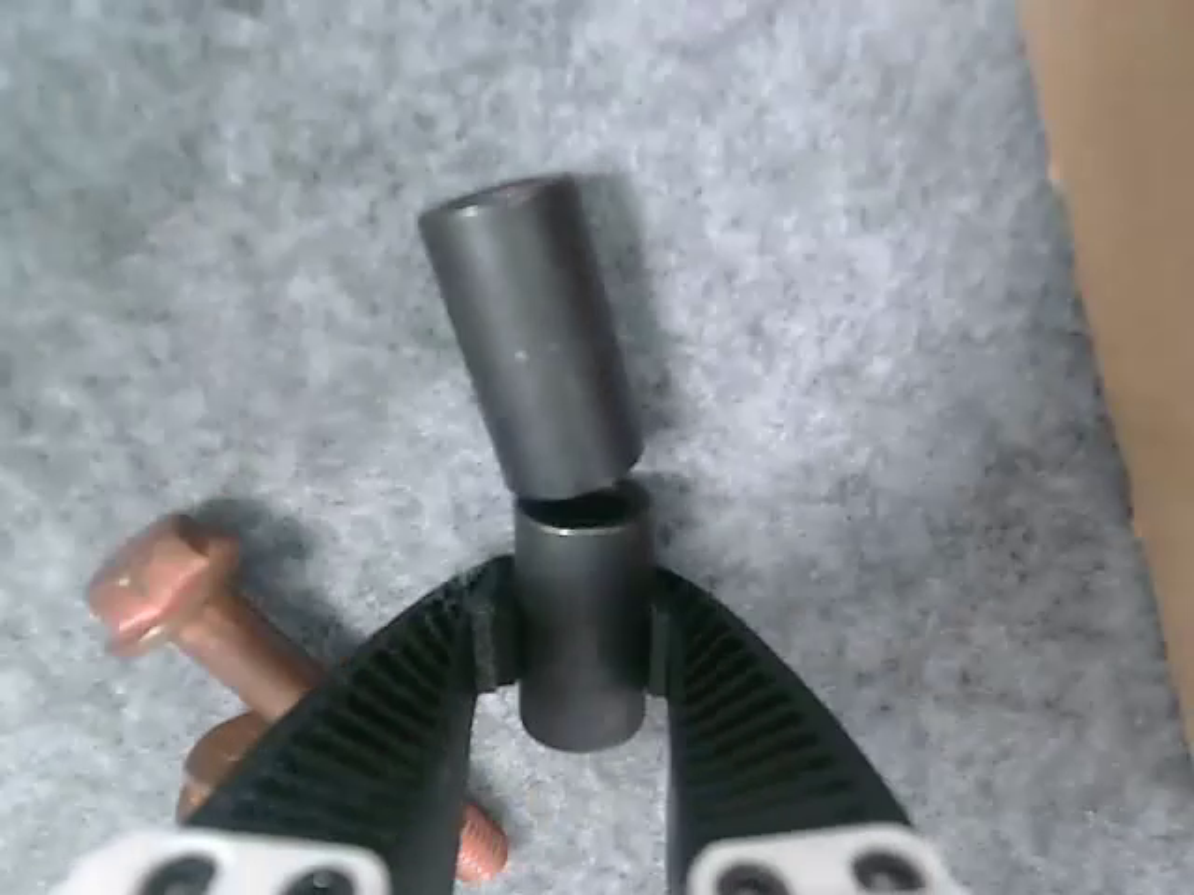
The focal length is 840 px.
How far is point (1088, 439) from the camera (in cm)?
11.7
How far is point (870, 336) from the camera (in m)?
0.11
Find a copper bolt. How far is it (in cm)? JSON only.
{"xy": [163, 588], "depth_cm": 10.1}
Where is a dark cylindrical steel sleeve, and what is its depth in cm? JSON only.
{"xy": [508, 247], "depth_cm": 8.8}
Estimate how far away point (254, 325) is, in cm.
10.5
